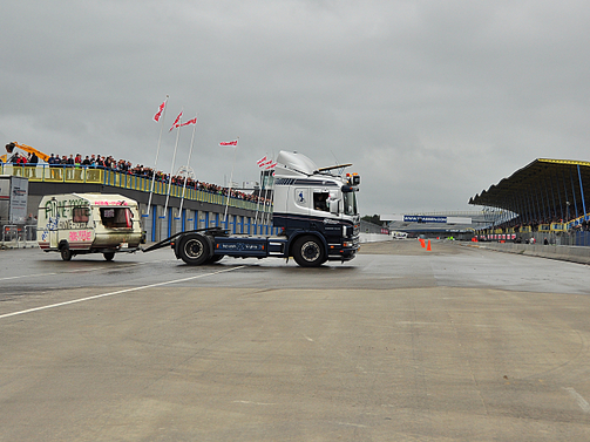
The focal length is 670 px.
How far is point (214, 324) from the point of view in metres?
9.04

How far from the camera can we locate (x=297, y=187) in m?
23.0

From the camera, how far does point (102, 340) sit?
757cm

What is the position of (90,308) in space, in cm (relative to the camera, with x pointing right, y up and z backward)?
(-320, -138, -1035)

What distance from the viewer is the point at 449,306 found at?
11.4m

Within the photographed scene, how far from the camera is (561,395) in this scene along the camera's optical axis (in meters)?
5.55

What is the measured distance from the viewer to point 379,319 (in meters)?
9.73

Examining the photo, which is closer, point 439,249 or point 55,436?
point 55,436

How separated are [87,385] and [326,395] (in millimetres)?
1991

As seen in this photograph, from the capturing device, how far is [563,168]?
78207mm

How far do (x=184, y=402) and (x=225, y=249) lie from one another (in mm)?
18830

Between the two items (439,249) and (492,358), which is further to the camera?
(439,249)

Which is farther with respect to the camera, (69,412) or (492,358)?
(492,358)

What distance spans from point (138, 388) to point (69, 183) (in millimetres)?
45173

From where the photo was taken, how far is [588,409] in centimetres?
512

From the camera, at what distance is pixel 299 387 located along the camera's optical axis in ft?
18.4

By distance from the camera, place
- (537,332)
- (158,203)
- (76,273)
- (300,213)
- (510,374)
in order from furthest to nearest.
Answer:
(158,203)
(300,213)
(76,273)
(537,332)
(510,374)

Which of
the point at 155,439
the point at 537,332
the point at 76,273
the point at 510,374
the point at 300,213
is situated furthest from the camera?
the point at 300,213

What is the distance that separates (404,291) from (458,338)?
19.4ft

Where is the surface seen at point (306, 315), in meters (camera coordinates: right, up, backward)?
(0.17, -1.43, -10.04)

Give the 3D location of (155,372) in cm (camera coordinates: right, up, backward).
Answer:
(-127, -138, -604)

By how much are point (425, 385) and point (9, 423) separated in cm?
333

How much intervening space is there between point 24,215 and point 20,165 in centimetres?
1018
